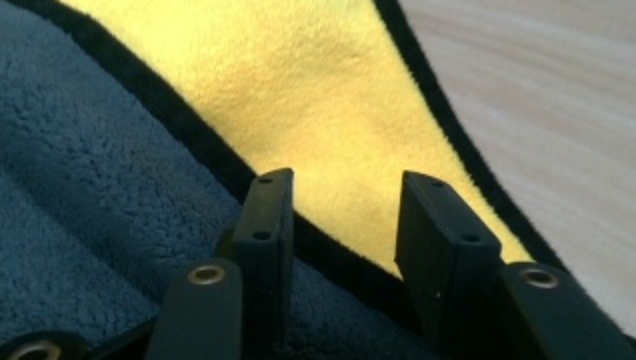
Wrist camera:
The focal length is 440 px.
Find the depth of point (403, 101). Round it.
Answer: roughly 6in
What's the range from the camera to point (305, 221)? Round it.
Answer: roughly 5in
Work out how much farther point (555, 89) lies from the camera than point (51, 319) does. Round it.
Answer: roughly 3in
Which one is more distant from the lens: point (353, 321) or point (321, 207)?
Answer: point (321, 207)
